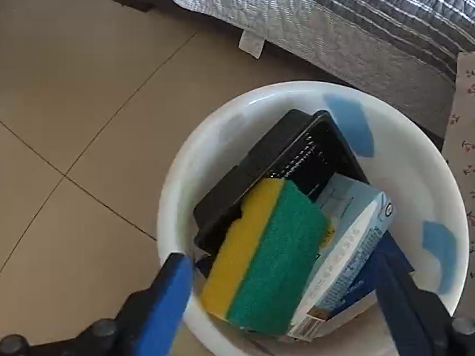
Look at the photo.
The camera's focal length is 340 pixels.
The picture puts the yellow-green sponge at (267,254) at a depth of 7.2 inches.
The picture puts the white trash bin at (400,161) at a depth of 9.3 inches.
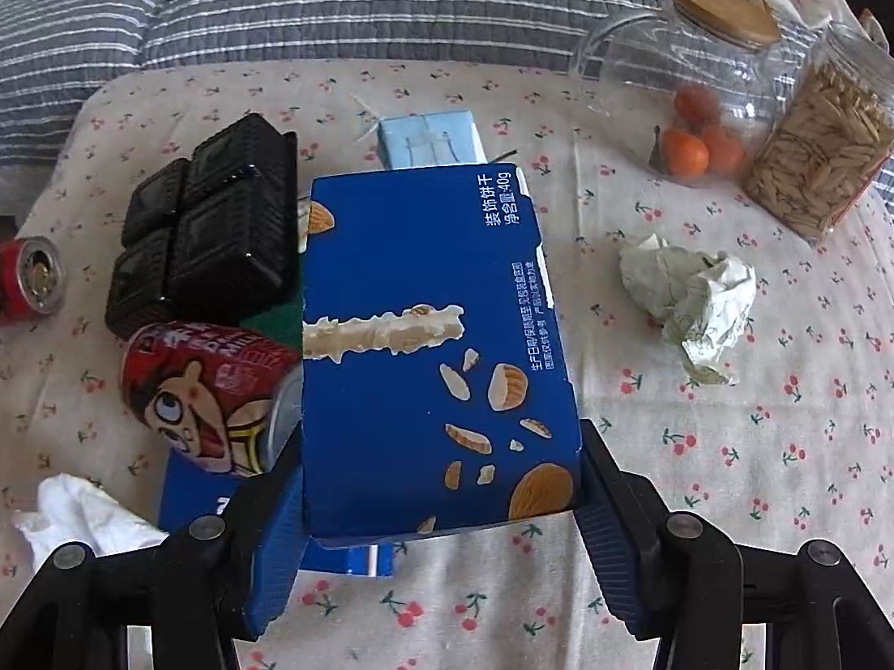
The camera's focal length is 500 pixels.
The picture puts the tissue at (702,298) at a depth of 8.4 inches.
The picture puts the blue biscuit box at (441,419) at a depth of 4.0 inches.
